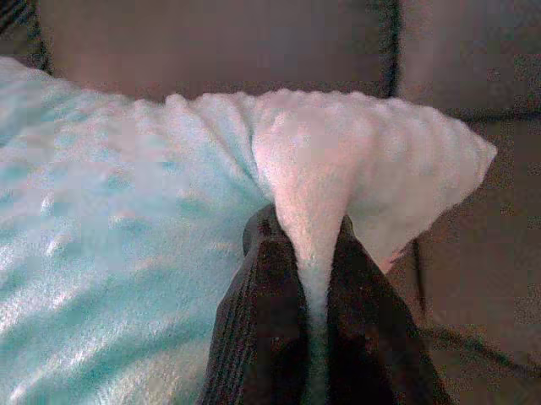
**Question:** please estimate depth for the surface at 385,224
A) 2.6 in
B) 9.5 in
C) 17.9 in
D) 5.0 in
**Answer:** D

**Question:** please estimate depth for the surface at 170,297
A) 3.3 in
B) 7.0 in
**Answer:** A

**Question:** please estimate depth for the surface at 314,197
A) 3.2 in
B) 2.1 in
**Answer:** A

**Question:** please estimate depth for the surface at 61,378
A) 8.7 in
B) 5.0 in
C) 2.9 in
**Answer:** C

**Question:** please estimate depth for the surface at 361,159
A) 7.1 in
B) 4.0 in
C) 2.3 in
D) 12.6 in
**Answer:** B

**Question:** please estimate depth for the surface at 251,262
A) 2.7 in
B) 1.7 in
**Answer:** A

